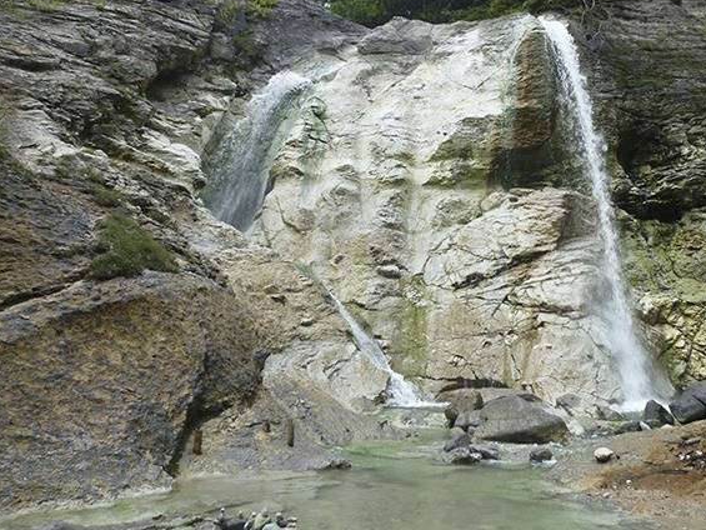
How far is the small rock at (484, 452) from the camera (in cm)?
855.5
